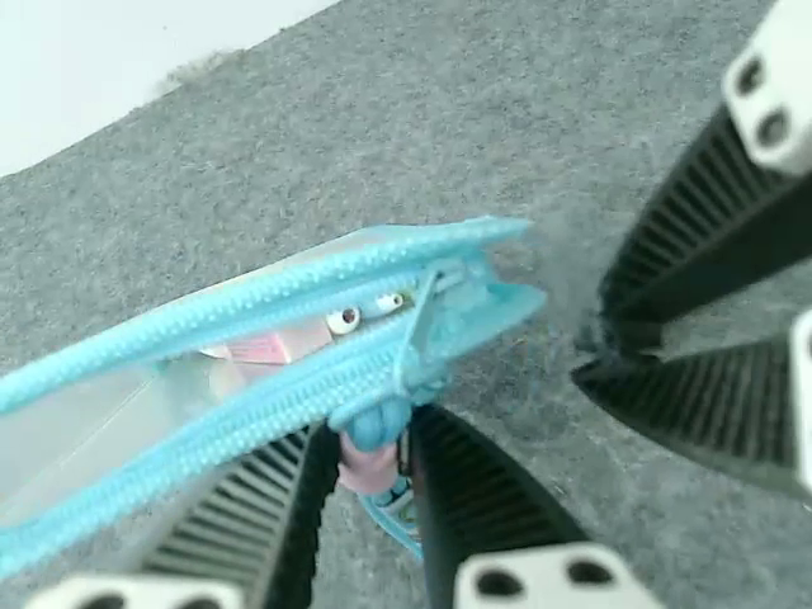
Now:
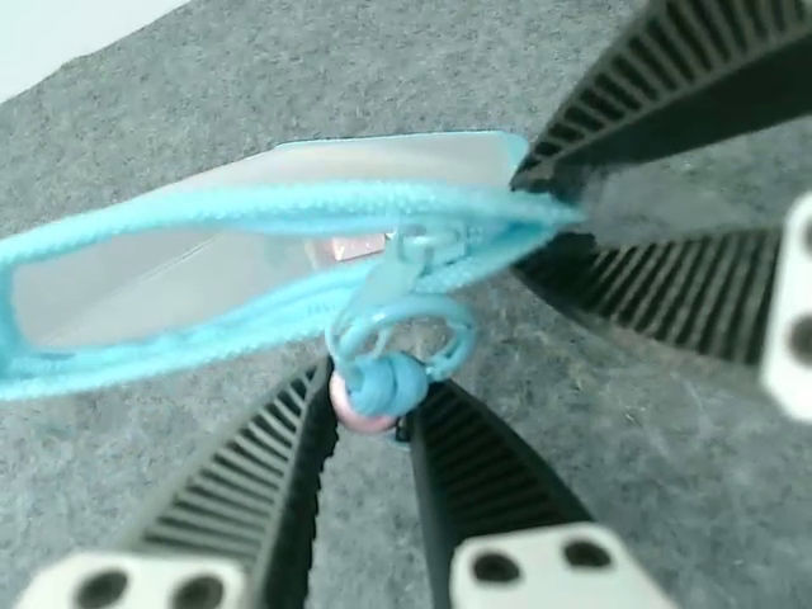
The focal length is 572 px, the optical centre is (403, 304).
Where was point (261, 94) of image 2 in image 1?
[188, 201]
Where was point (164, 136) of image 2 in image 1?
[91, 246]
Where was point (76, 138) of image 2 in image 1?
[2, 254]
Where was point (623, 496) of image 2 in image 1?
hidden
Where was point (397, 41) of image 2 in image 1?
[317, 146]
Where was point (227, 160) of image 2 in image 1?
[154, 266]
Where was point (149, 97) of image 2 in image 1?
[76, 210]
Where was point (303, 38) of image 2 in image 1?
[229, 148]
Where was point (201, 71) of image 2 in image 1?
[128, 183]
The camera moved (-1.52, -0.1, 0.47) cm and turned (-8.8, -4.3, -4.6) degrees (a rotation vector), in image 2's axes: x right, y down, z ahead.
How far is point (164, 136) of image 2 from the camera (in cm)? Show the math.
In image 1: (91, 246)
Lens distortion: small
Corrected for the turn = (91, 246) rotated by (8.8, 4.3, 4.6) degrees = (145, 136)
Disparity in x = 145 - 164 = -19 px
Pixels from centre = 145 - 403 = -258 px
Depth = (focal length * move right - pixels from centre * move ahead) / disparity = (572 * (-1.52) - (-258) * 0.47) / (-19) = (-869.44 - (-121.26)) / (-19) = -748.18 / (-19) = 39.4 cm
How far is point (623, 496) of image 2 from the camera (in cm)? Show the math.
In image 1: hidden, so can't triangulate
Estimated depth ≈ 21.0 cm
